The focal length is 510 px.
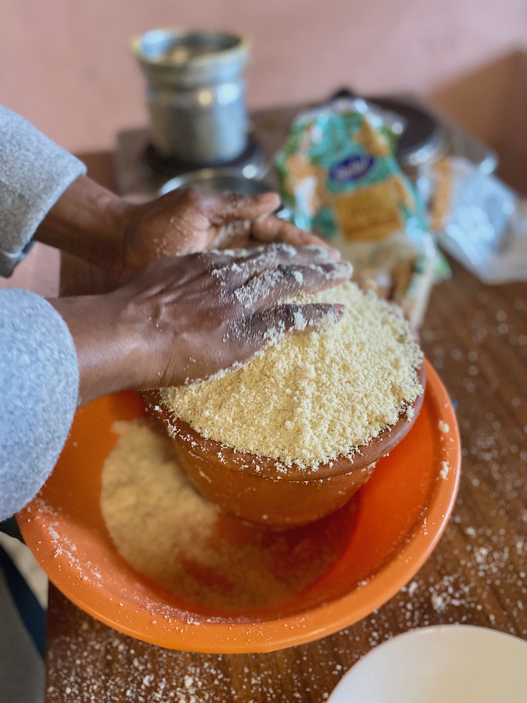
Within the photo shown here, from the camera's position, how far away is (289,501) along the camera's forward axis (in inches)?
19.4

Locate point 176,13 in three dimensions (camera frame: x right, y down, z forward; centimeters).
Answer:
(-23, -90, 134)

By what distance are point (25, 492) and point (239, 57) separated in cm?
95

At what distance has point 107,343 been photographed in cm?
42

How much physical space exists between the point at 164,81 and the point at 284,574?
36.4 inches

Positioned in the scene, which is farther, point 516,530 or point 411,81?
point 411,81

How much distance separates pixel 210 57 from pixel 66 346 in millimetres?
813

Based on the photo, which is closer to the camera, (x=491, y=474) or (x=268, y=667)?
(x=268, y=667)

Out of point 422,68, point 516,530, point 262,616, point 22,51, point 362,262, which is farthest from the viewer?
point 422,68

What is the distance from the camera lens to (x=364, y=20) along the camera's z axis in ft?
4.79

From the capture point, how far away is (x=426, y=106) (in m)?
1.46

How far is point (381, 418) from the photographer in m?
0.45

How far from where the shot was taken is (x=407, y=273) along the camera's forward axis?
88 centimetres

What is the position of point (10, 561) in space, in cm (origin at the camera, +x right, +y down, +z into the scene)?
(-37, 30, 73)

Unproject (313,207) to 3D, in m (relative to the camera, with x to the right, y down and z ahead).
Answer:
(0.10, -0.29, 1.03)

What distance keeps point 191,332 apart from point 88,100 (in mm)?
1301

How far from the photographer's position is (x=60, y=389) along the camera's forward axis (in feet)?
1.23

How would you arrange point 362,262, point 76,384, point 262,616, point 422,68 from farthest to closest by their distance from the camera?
point 422,68, point 362,262, point 262,616, point 76,384

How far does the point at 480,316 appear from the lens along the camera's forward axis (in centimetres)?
93

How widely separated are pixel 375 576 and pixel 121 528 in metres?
0.28

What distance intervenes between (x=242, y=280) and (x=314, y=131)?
647mm

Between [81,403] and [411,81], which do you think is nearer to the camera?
[81,403]

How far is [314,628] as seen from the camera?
41 cm
